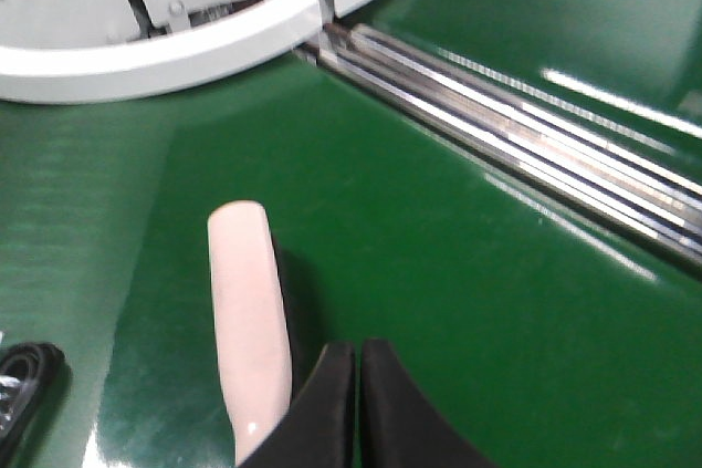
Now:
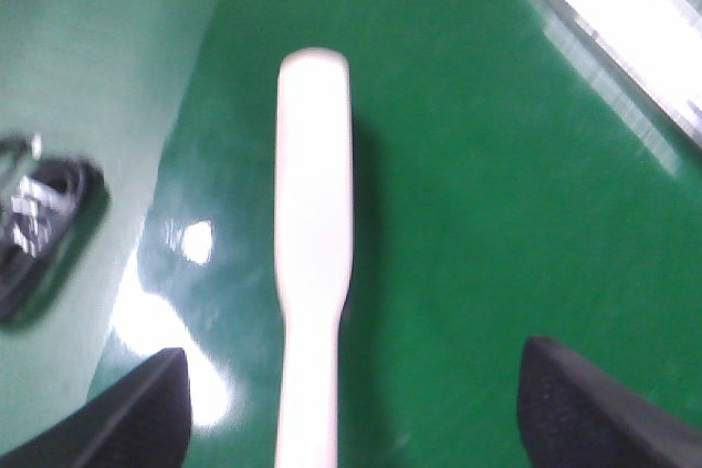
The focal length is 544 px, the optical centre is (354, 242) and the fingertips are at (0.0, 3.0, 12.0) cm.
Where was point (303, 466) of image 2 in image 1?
out of view
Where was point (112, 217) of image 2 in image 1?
[73, 393]
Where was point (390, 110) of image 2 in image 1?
[317, 239]
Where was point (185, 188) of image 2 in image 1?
[139, 352]
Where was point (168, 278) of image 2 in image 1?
[130, 439]
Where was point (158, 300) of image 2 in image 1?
[121, 463]
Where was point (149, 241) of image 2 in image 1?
[109, 408]
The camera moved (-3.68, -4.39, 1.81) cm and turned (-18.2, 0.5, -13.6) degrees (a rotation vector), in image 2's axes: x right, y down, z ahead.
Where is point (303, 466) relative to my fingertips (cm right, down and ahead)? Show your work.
In image 1: out of view, so can't triangulate
Estimated depth ≈ 20.6 cm
Right of the camera = (x - centre x) × depth / focal length = (303 - 354) × 20.6 / 544 = -1.9 cm
Down from the camera = (y - centre y) × depth / focal length = (466 - 242) × 20.6 / 544 = 8.5 cm
Offset = (right, down, depth) - fingertips = (-1.9, 8.5, 20.6) - (0.0, 3.0, 12.0) = (-1.9, 5.5, 8.6) cm
Between the fingers? no
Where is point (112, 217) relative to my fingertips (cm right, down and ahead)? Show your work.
In image 1: (73, 393)
Lens distortion: small
Without the rotation = (73, 393) rotated by (18.2, -0.5, 13.6) degrees = (65, 149)
Disparity in y = 149 - 217 = -68 px
Pixels from centre = 149 - 242 = -93 px
Depth = (focal length × move down - pixels from centre × move ahead) / disparity = (544 × (-4.39) - (-93) × 1.81) / (-68) = (-2388.16 - (-168.33)) / (-68) = -2219.83 / (-68) = 32.6 cm
Right of the camera = (x - centre x) × depth / focal length = (112 - 354) × 32.6 / 544 = -14.5 cm
Down from the camera = (y - centre y) × depth / focal length = (217 - 242) × 32.6 / 544 = -1.5 cm
Offset = (right, down, depth) - fingertips = (-14.5, -1.5, 32.6) - (0.0, 3.0, 12.0) = (-14.5, -4.5, 20.6) cm
Between the fingers? no
